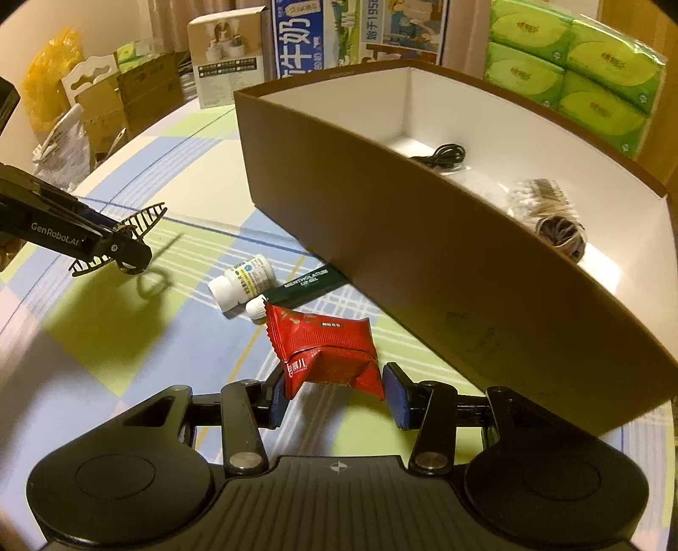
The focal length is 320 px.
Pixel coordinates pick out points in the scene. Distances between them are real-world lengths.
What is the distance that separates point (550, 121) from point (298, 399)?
34.3cm

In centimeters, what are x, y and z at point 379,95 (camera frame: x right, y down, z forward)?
(4.5, -23.0, 31.5)

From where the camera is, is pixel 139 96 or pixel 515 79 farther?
pixel 139 96

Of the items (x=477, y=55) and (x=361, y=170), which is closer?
(x=361, y=170)

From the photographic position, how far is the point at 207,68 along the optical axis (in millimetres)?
416

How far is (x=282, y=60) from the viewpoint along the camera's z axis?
0.42 metres

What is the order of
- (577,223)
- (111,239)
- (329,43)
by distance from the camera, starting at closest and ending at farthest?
(111,239) → (577,223) → (329,43)

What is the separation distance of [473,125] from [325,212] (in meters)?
0.24

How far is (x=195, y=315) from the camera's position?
220 millimetres

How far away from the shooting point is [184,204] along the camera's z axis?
0.30m

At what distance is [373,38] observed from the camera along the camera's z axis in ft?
1.18

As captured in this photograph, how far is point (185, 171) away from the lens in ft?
1.13

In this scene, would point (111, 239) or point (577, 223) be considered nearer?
point (111, 239)

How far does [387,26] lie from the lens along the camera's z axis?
335 millimetres

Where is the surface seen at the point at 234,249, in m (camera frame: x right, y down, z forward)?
(-0.093, -0.039, 0.264)

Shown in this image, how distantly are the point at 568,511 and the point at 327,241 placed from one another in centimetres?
21.4

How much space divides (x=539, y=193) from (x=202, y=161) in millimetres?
385

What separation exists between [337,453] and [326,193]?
0.16m

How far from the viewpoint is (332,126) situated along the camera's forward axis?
15.4cm

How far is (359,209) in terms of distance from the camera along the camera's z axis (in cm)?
17.9

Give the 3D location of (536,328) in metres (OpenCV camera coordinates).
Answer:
(0.091, 0.016, 0.126)

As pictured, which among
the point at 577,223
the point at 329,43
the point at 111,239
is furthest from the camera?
the point at 329,43

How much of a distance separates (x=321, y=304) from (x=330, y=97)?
20.7 cm
